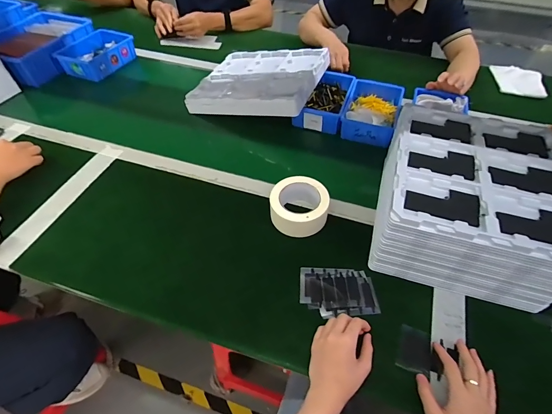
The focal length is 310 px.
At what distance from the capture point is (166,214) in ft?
2.03

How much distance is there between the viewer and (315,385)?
40.9 cm

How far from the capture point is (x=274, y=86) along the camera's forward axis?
77.8cm

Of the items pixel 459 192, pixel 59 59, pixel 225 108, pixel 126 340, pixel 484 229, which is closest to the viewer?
pixel 484 229

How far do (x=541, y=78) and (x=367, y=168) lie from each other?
0.55 m

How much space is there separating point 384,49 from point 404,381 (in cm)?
103.5

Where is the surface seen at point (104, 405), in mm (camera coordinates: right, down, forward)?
(-550, 639, 1031)

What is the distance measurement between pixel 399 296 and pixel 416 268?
5.5 cm

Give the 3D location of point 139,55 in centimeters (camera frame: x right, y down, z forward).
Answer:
(-43.9, -49.2, 106.4)

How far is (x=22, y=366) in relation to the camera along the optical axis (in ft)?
2.06

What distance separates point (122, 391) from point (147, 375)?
0.267 ft

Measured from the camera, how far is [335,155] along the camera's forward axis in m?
0.80

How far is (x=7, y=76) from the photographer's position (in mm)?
877

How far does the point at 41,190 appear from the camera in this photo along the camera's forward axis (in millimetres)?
669

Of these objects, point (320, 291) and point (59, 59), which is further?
point (59, 59)

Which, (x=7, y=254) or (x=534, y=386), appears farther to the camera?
(x=7, y=254)

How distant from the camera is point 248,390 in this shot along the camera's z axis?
952mm

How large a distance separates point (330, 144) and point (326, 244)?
0.32m

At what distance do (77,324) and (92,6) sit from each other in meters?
1.24

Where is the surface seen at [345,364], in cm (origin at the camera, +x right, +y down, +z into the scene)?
(9.4, 21.1, 41.2)

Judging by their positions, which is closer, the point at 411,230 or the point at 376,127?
the point at 411,230

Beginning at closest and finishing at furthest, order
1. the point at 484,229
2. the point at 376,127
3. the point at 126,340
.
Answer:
the point at 484,229
the point at 376,127
the point at 126,340

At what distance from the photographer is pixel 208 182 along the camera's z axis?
692 millimetres
